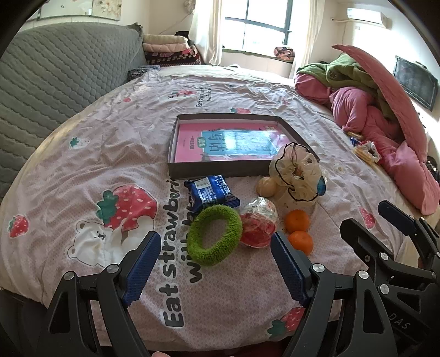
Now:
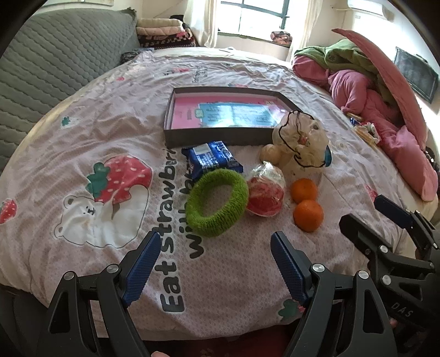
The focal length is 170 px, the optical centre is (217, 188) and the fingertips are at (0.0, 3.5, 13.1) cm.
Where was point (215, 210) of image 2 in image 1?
[212, 244]
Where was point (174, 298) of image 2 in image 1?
[175, 316]
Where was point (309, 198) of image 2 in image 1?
[300, 229]
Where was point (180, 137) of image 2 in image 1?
[183, 169]
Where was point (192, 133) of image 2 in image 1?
[194, 165]
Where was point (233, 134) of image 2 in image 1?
[232, 167]
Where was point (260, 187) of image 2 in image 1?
[252, 222]
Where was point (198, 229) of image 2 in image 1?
[197, 259]
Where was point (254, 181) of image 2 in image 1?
[248, 217]
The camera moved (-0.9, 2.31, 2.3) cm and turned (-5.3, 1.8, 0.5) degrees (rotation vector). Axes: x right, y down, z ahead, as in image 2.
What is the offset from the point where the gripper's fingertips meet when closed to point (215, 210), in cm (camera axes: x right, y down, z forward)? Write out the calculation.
Match in image 1: (212, 244)
Lens distortion: too large to triangulate
Estimated depth ≈ 19.9 cm
Right of the camera = (x − centre x) × depth ÷ focal length = (215 − 217) × 19.9 ÷ 170 = -0.2 cm
Down from the camera = (y − centre y) × depth ÷ focal length = (210 − 188) × 19.9 ÷ 170 = 2.6 cm
From the fingertips = (right, down, depth) − fingertips = (-0.2, 2.6, 19.9) − (0.0, 3.5, 13.1) = (-0.2, -0.9, 6.8) cm
If I closed now, would that point be between the fingertips? no
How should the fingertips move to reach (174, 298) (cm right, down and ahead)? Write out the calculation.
Match in image 1: (175, 316)
Lens distortion: too large to triangulate
Estimated depth ≈ 13.4 cm
Right of the camera ≈ -4.1 cm
Down from the camera ≈ 10.6 cm
From the fingertips = (right, down, depth) − fingertips = (-4.1, 10.6, 13.4) − (0.0, 3.5, 13.1) = (-4.1, 7.1, 0.3) cm
If I closed now, would that point be between the fingertips? no
